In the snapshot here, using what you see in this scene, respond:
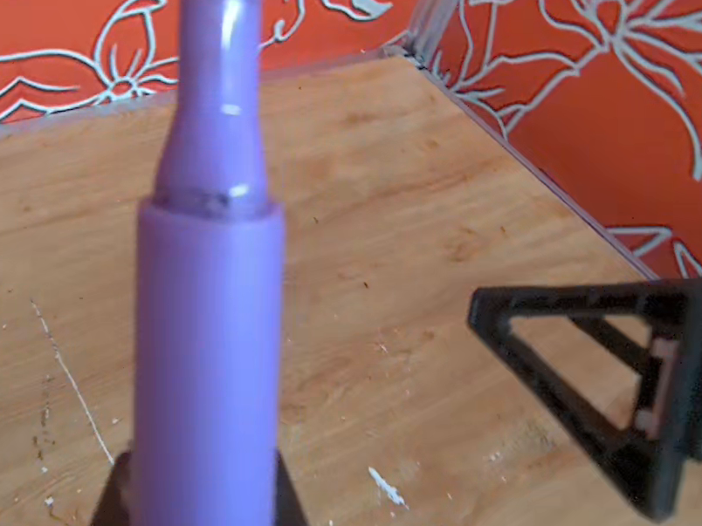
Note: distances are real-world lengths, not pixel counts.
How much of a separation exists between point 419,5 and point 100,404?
67.6 cm

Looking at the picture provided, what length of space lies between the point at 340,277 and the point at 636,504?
0.362m

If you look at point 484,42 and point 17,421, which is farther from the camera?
point 484,42

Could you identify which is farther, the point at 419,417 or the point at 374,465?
the point at 419,417

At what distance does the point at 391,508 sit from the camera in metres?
0.461

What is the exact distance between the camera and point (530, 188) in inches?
28.96

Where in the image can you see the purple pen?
(207, 321)

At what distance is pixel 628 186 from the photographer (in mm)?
775

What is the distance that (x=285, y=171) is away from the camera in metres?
0.623

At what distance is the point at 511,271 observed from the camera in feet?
2.112

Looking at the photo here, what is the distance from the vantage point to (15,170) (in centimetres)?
50.2

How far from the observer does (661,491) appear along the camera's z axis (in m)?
0.215

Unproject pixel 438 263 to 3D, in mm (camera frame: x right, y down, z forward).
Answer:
(75, -4, 618)

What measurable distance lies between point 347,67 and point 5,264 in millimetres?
500

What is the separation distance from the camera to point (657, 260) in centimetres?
78.4

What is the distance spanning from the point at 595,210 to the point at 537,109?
13.1cm

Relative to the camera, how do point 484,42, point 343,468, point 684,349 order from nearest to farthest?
point 684,349
point 343,468
point 484,42

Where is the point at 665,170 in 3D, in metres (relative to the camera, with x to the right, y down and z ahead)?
(0.320, -0.102, 0.741)
